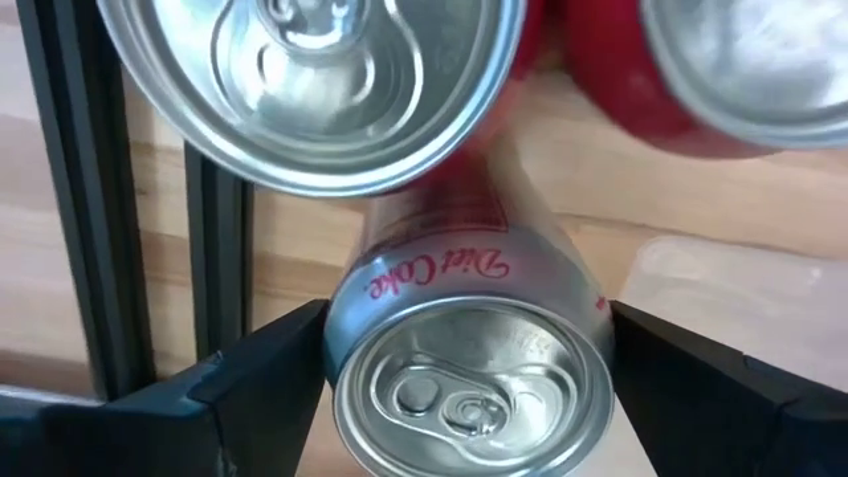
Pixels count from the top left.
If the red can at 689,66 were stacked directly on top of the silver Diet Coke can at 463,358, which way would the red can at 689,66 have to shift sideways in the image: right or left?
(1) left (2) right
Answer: (1) left
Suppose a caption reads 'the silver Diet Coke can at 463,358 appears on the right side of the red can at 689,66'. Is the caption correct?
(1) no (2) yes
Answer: (1) no
